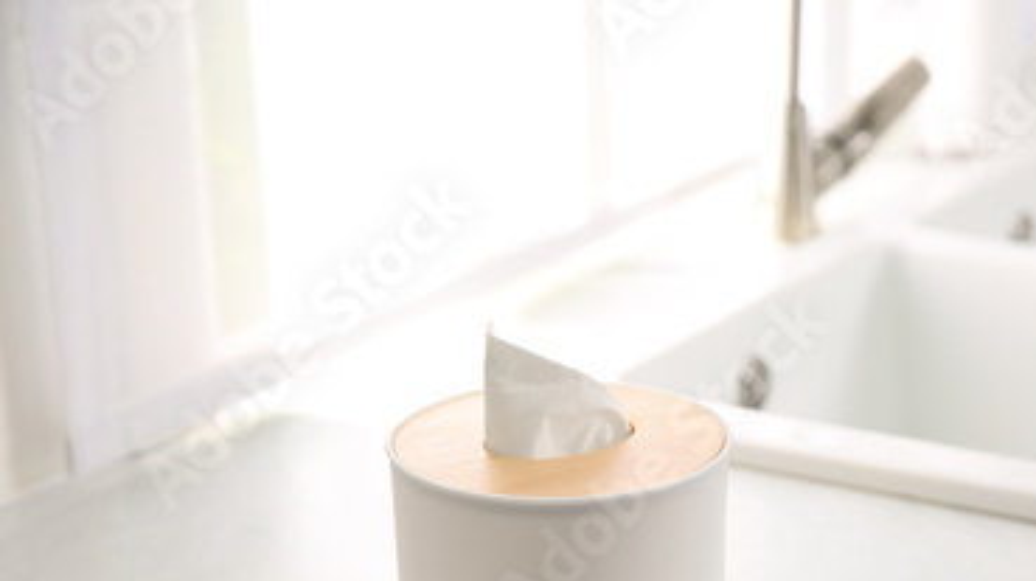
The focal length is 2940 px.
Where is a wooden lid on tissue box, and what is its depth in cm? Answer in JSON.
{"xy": [579, 475], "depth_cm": 115.3}
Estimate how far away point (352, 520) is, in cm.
145.4
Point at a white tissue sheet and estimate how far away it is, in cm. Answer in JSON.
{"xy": [546, 405], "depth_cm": 117.1}
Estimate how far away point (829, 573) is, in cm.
138.3
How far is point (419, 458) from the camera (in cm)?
117.3
